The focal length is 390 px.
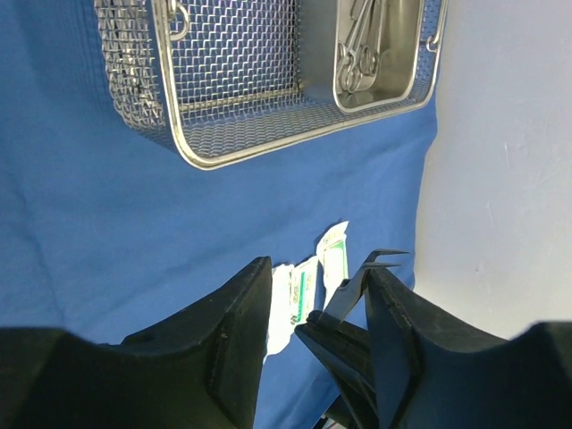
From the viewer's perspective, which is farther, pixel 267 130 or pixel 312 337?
pixel 267 130

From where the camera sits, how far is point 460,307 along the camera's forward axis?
2.439 feet

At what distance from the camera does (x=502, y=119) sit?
57.9cm

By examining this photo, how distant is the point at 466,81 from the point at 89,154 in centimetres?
56.8

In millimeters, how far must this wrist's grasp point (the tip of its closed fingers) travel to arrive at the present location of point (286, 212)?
242

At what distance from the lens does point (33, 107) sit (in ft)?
0.669

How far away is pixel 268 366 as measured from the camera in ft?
1.466

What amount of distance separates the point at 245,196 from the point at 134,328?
0.133 m

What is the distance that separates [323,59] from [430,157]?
427mm

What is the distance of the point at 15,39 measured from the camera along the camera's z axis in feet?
0.626

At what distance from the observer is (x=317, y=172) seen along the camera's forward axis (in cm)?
41.3

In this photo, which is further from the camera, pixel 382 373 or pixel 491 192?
pixel 491 192

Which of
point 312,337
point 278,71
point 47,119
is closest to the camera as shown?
point 312,337

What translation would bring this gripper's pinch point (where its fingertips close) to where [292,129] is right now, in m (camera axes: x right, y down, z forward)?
(-0.006, -0.081, 0.133)

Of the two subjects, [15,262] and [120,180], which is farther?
[120,180]

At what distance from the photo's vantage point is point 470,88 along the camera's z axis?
0.593 metres

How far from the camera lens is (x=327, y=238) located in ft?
1.518

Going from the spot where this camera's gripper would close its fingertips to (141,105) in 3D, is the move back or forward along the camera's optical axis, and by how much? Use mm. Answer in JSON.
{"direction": "forward", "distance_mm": 52}

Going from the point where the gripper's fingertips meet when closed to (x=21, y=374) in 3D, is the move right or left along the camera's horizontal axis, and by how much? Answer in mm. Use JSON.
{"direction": "left", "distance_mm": 34}

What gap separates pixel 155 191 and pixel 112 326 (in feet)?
0.319

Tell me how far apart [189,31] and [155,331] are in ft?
0.737

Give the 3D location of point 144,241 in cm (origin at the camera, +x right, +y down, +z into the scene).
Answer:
(-9.6, 1.9, 27.5)

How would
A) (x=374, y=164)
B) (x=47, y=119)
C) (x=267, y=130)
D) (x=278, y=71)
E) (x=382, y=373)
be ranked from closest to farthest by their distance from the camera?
(x=382, y=373) < (x=47, y=119) < (x=267, y=130) < (x=278, y=71) < (x=374, y=164)

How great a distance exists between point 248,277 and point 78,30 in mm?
174

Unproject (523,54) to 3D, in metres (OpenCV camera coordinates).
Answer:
(0.347, -0.235, 0.531)

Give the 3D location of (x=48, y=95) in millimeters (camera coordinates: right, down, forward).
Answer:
(-120, -61, 207)

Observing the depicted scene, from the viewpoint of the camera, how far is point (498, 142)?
1.949 feet
